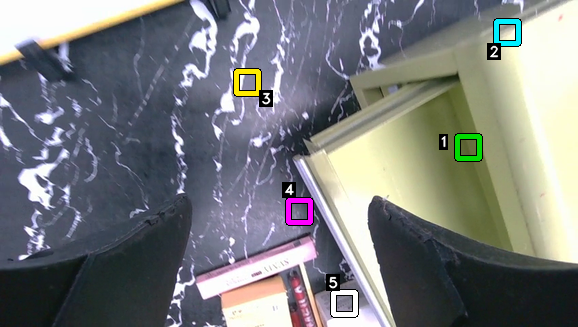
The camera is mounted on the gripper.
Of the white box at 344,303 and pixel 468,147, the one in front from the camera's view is pixel 468,147.
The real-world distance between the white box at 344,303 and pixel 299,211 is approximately 11.1 cm.
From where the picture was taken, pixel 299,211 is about 32.4 cm away.
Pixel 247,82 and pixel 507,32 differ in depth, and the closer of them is pixel 507,32.
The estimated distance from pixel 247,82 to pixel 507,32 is 20.9 cm.
